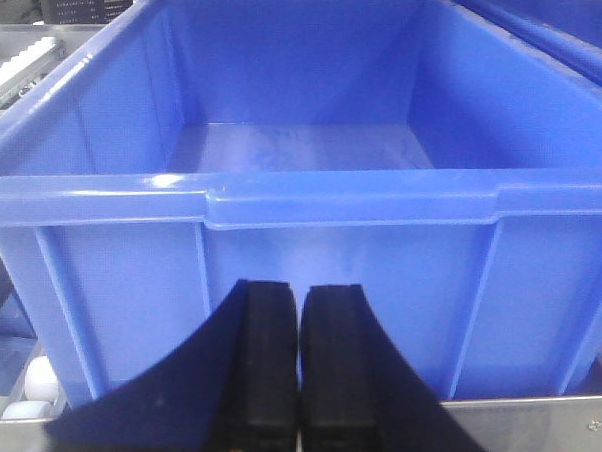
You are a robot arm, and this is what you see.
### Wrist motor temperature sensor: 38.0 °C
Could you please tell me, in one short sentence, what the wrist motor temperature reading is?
The wrist motor temperature reads 38.0 °C.

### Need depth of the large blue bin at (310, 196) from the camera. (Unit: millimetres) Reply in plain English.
Looks like 209 mm.

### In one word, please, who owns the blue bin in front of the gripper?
Unknown

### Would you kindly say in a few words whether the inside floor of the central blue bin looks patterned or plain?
Plain, with no bold pattern.

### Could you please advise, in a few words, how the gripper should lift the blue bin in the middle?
Grip the rim firmly, keeping it level.

